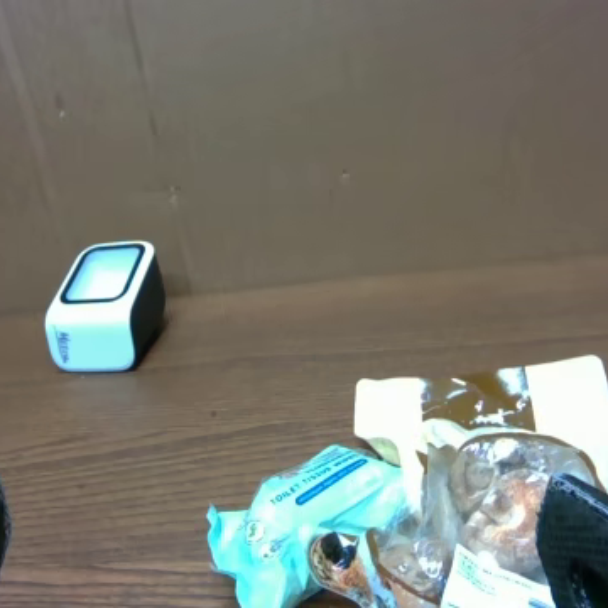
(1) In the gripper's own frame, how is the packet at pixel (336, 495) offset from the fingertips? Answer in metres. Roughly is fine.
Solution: 0.03m to the right / 0.14m down / 0.15m forward
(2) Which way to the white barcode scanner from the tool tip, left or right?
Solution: left
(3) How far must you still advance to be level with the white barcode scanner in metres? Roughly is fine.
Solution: approx. 0.38m
